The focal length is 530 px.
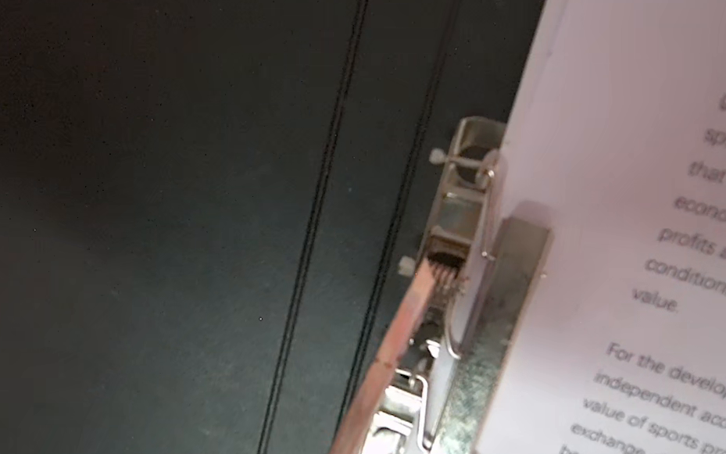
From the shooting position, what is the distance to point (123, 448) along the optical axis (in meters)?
0.15

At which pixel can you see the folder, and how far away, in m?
(30, 128), 0.141 m

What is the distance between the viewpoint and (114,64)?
0.438ft

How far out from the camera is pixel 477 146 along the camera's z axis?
0.12 metres

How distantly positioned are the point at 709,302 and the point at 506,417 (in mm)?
48

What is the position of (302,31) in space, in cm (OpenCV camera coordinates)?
(-1.5, -4.2, 12.4)

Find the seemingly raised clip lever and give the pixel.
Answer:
(379, 403)

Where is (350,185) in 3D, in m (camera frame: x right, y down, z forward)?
(-0.004, -0.009, 0.128)

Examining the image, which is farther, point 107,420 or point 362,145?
point 107,420

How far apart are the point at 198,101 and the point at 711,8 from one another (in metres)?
0.11

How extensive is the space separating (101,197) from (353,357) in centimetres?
8.1

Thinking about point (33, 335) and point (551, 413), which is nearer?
point (551, 413)

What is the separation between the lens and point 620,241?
0.390ft

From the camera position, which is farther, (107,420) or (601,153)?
(107,420)

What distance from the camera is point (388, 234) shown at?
0.13m

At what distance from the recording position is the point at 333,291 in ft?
0.43

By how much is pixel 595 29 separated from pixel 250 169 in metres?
0.08

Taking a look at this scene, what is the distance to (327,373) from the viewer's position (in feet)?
0.45

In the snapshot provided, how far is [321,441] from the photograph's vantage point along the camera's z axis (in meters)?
0.14
